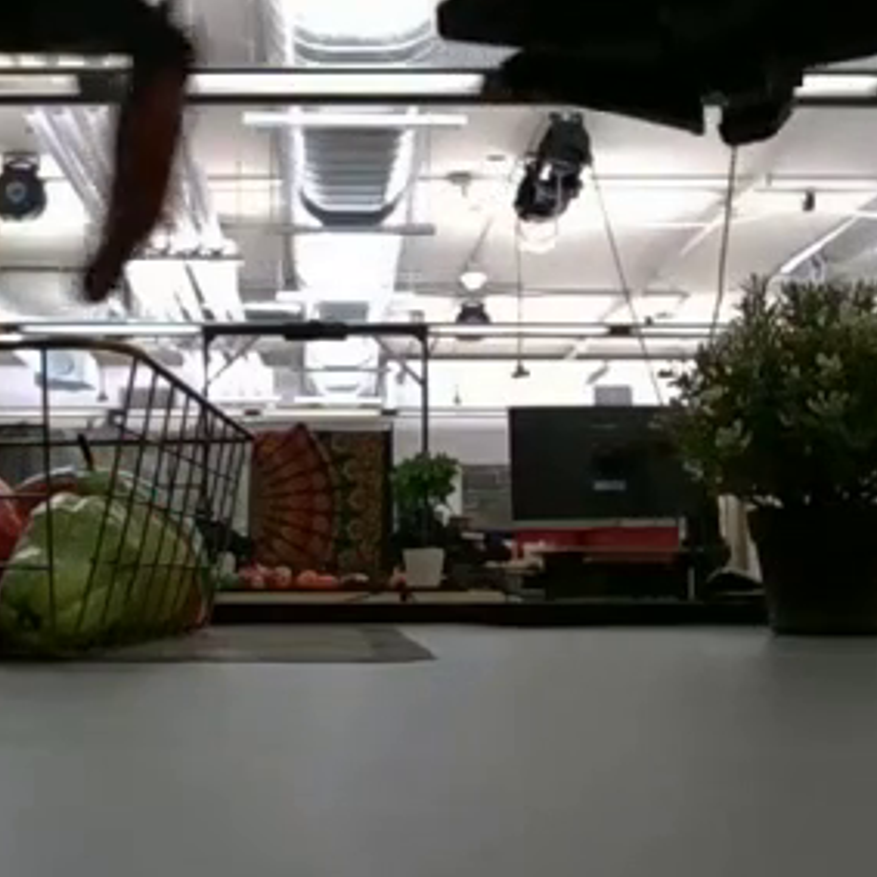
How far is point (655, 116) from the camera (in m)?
0.379
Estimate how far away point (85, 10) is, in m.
0.390
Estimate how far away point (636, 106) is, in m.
0.373
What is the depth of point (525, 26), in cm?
30.9
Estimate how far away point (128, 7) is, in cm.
40.1
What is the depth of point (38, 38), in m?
0.373
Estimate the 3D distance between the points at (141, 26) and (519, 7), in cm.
17.1
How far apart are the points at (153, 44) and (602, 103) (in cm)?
18.2
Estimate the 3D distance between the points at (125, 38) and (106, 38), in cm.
1.0
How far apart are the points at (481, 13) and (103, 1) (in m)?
0.161
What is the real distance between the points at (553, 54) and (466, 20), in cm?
7.2
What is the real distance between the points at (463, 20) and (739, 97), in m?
0.145
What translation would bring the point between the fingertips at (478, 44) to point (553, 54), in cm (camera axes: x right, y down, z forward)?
3.1, -0.5, 2.1
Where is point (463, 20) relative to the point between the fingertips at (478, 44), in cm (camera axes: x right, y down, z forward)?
-1.0, 0.7, -3.7
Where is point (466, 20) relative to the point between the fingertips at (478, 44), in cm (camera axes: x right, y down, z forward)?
-0.9, 0.8, -3.7
